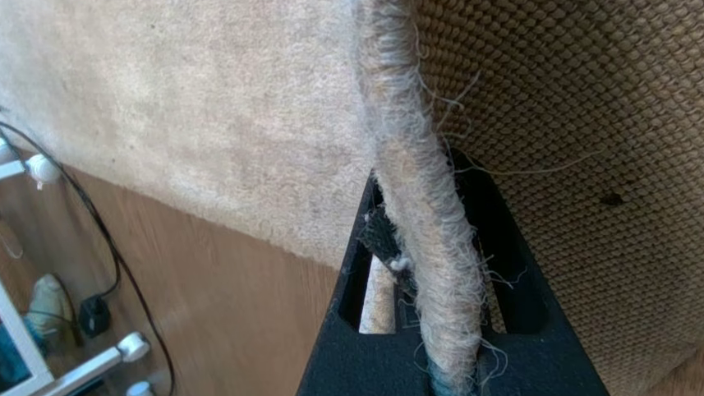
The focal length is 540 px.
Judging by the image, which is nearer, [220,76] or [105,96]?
[220,76]

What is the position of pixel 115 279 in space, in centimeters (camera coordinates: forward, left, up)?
(95.0, 41.4, -14.5)

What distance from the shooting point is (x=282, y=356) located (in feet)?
2.005

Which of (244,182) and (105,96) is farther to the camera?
(105,96)

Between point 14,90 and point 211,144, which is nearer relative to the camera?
point 211,144

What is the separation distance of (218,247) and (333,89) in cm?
31.3

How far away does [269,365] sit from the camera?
2.105 ft

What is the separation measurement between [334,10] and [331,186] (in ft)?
0.442

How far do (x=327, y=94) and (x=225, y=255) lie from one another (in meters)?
0.299

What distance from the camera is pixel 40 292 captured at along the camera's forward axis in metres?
1.315

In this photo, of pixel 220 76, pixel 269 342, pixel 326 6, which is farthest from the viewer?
pixel 269 342

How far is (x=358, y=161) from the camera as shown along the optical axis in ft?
1.263

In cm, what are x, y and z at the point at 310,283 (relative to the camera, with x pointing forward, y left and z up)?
(50.7, 3.8, -8.1)

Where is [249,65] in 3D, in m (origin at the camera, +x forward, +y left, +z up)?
(0.434, 0.082, 0.107)

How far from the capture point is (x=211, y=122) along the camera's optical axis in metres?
0.508

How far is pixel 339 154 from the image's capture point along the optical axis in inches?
15.61

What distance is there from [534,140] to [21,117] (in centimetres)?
99.9

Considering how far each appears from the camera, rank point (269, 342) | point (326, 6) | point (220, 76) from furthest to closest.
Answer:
1. point (269, 342)
2. point (220, 76)
3. point (326, 6)

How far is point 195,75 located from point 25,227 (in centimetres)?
106.5

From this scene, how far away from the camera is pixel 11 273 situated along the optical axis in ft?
5.141

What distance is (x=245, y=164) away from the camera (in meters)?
0.493

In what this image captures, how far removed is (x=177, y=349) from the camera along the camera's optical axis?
0.860 meters

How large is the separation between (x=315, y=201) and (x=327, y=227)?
0.023 meters
